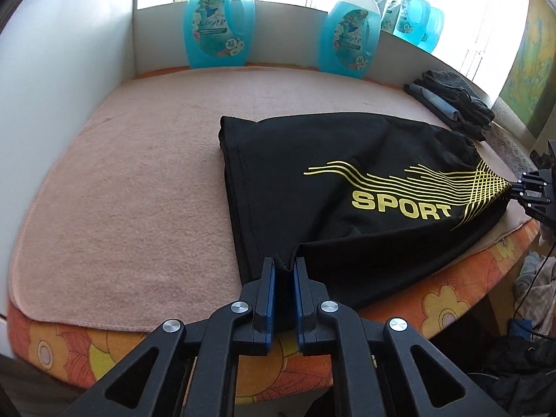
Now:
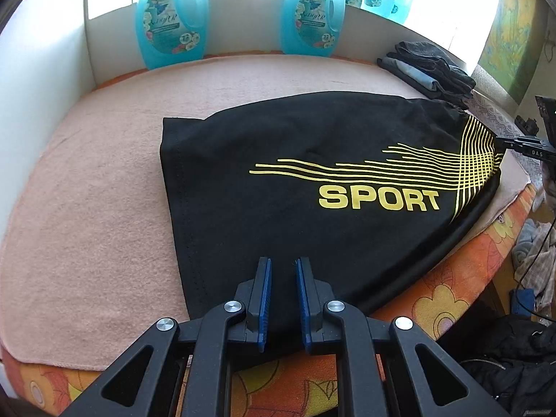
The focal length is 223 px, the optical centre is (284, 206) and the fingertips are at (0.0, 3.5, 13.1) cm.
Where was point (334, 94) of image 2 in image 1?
[369, 115]
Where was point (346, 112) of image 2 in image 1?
[379, 131]
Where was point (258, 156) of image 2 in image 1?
[309, 161]
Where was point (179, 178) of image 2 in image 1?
[244, 171]
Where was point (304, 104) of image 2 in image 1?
[346, 122]
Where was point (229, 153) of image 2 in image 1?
[285, 156]
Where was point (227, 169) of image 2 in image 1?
[284, 169]
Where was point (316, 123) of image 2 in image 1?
[355, 138]
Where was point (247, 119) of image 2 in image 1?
[300, 129]
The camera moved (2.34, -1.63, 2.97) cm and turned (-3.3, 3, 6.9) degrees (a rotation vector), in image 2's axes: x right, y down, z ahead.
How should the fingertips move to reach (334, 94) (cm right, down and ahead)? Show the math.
Match in image 1: (369, 115)
Lens distortion: too large to triangulate
Depth by eye ≈ 25.0 cm
Right of the camera ≈ 6.4 cm
Down from the camera ≈ -14.2 cm
Offset = (right, down, depth) - fingertips = (6.4, -14.2, 25.0) - (0.0, 3.5, 13.1) = (6.4, -17.7, 11.9) cm
Between the fingers? no
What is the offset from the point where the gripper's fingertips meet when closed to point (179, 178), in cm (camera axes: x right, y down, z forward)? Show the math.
Match in image 1: (244, 171)
Lens distortion: too large to triangulate
Depth by eye ≈ 14.6 cm
Right of the camera ≈ -7.5 cm
Down from the camera ≈ -2.0 cm
Offset = (right, down, depth) - fingertips = (-7.5, -2.0, 14.6) - (0.0, 3.5, 13.1) = (-7.5, -5.5, 1.5) cm
Between the fingers? no
